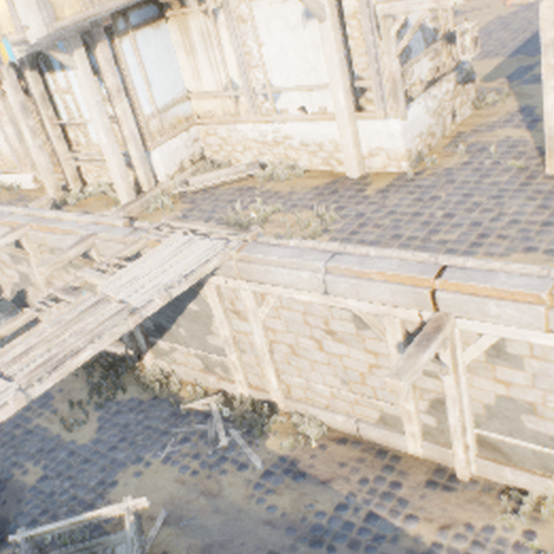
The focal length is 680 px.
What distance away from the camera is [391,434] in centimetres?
1136

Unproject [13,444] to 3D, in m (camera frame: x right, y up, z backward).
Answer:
(-5.55, -3.52, -13.76)

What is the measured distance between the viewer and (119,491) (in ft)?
39.2

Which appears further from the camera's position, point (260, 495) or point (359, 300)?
point (260, 495)

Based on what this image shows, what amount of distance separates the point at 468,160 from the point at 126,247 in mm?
6476

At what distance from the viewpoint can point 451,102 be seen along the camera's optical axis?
14031 mm

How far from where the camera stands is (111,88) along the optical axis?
1361 cm

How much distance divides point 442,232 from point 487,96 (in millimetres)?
5660

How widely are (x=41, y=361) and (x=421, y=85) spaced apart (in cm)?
879

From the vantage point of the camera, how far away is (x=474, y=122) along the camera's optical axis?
565 inches

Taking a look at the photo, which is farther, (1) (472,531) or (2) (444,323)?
(1) (472,531)

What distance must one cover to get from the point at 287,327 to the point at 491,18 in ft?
48.3

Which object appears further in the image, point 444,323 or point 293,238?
point 293,238

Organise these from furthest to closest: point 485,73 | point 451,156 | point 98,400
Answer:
point 485,73
point 98,400
point 451,156

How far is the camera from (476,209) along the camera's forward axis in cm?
1106

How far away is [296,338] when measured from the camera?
38.3ft

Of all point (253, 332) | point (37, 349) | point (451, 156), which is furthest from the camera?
point (451, 156)

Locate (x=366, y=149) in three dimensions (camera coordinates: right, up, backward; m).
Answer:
(1.64, 2.42, -13.14)

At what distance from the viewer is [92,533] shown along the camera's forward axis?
1121cm

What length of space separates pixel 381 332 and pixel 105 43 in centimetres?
796

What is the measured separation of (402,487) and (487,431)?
160cm

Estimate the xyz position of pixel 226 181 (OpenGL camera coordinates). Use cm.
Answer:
(-113, 203, -1441)

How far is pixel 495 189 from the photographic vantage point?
1148cm
